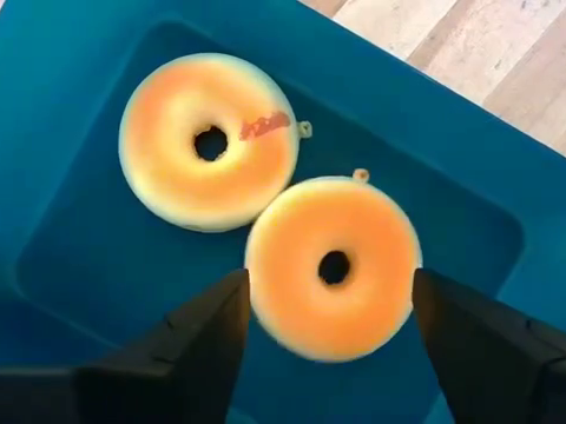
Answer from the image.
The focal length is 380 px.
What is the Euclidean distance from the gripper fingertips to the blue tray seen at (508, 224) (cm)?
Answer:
14.1 cm
